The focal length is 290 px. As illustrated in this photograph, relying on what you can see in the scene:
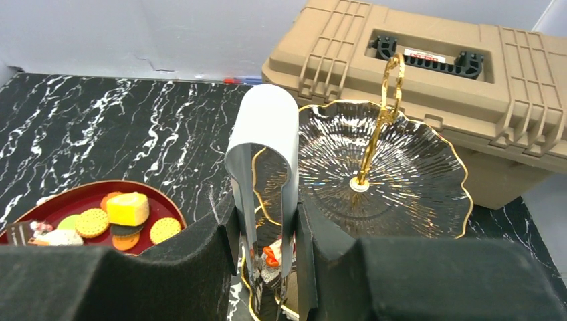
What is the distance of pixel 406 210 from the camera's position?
0.23 meters

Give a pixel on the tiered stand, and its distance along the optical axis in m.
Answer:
(401, 174), 0.242 m

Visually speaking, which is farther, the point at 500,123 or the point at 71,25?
the point at 71,25

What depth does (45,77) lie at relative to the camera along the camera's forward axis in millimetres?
696

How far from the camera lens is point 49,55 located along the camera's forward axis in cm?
69.8

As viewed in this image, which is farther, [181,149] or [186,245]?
[181,149]

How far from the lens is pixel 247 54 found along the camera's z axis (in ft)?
2.19

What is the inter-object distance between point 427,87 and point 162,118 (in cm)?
51.1

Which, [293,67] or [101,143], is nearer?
[293,67]

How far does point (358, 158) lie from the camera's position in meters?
0.25

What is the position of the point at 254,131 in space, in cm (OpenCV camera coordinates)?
(-0.9, -0.9, 8.4)

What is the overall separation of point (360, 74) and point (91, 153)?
51.8 centimetres

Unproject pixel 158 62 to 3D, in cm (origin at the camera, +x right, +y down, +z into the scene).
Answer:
(-30.4, -24.5, 70.0)

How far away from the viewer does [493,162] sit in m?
0.40

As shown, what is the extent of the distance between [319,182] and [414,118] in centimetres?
20.8

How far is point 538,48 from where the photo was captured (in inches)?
16.22

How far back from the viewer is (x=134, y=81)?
2.279 ft

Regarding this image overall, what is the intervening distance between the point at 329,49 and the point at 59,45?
66.1 cm
